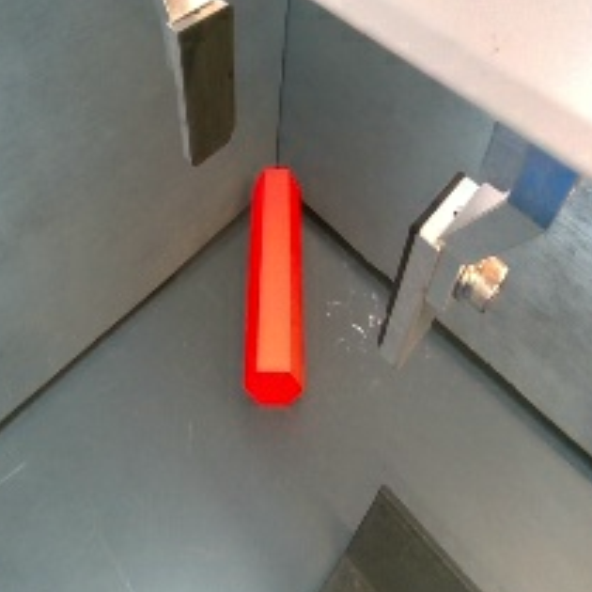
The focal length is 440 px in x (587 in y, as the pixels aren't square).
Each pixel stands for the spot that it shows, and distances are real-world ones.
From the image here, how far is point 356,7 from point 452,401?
0.276 m

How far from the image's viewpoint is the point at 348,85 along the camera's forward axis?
0.380m

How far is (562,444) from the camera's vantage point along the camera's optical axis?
1.019 feet

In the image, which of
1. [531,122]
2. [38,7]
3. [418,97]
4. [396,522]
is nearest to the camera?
[531,122]

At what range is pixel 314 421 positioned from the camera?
30.9cm

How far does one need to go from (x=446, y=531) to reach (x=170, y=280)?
0.246m

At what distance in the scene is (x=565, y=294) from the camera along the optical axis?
30.7cm

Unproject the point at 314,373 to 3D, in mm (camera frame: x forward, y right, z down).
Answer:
(327, 13, 43)

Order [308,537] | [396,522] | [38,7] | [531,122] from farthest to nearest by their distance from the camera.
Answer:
[38,7] → [308,537] → [396,522] → [531,122]

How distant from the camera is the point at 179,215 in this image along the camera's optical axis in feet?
1.170

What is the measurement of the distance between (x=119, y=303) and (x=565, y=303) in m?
0.316

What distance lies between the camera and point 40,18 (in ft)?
0.969

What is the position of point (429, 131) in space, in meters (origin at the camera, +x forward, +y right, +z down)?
(0.350, 0.102, -0.095)

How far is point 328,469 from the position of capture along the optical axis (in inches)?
11.54

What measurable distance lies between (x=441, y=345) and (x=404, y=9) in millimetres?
290

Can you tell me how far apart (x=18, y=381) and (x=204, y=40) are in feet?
0.845

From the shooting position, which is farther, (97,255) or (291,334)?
(97,255)

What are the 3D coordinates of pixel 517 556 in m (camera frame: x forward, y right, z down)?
(0.274, 0.135, 0.120)

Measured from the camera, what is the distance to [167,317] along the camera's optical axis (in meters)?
0.343

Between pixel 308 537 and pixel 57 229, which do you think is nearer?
pixel 308 537

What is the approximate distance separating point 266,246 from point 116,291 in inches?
4.62

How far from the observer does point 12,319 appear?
0.289 meters

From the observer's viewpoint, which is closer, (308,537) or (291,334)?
(308,537)
